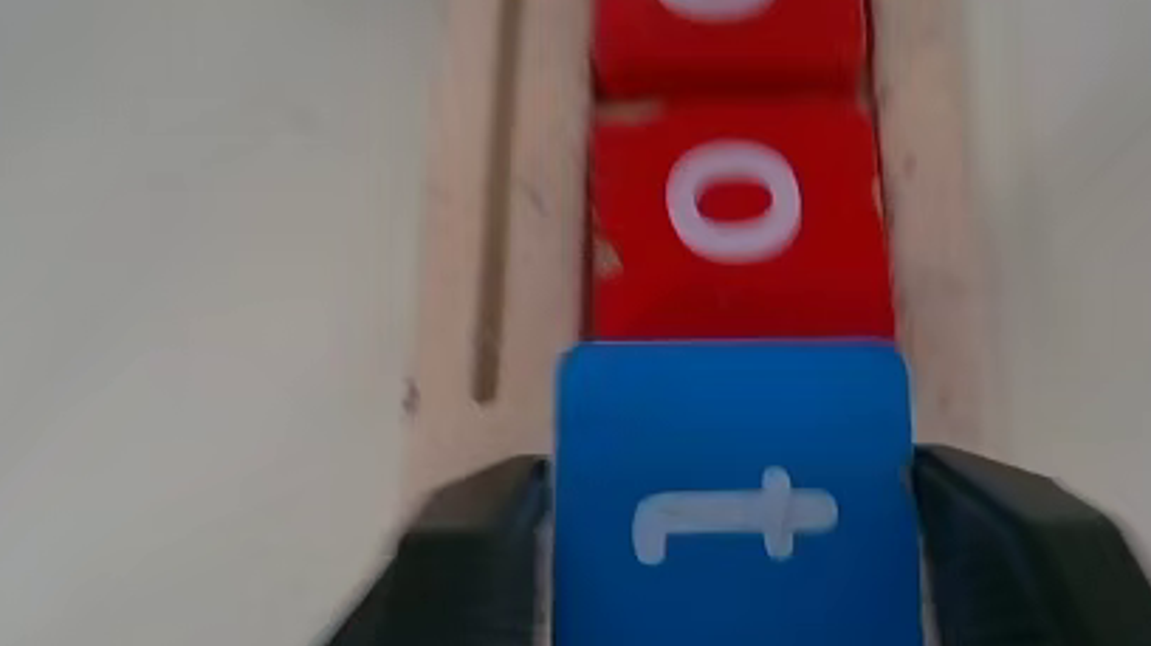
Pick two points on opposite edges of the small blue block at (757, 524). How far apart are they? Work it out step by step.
Physical size ≈ 3.1 cm
Endpoints: (557, 524), (915, 524)
Size in the image = 915 - 557 = 358 px
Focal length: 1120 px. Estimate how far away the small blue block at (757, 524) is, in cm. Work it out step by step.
Depth = focal length × physical size / size in the image = 1120 × 3.1 / 358 = 9.7 cm
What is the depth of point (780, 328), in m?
0.109
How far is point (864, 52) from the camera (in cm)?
12.9
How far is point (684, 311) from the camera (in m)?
0.110
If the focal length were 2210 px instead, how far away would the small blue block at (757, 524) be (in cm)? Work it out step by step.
Depth = focal length × physical size / size in the image = 2210 × 3.1 / 358 = 19.1 cm
